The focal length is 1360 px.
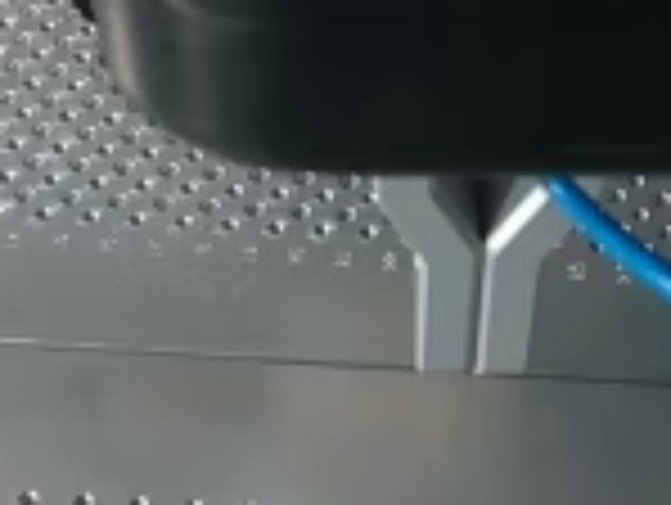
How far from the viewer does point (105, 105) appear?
0.64 meters

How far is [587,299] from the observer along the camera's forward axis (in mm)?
567

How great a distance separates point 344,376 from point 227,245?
0.273 feet

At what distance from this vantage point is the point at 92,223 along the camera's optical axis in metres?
0.59

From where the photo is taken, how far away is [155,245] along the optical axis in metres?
0.58

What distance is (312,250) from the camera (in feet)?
1.90

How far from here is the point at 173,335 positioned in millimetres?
549

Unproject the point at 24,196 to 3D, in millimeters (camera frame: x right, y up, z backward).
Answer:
(-134, 24, -597)

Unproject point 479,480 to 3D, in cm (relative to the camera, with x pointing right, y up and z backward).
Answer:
(5.4, -8.5, -50.9)

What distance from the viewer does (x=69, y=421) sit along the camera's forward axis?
0.52 metres

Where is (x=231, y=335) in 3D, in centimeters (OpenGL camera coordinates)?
(-4.2, -3.4, -55.0)

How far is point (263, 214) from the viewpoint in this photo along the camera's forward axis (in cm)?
59.4

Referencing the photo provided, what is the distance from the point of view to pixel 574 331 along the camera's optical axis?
0.56 m
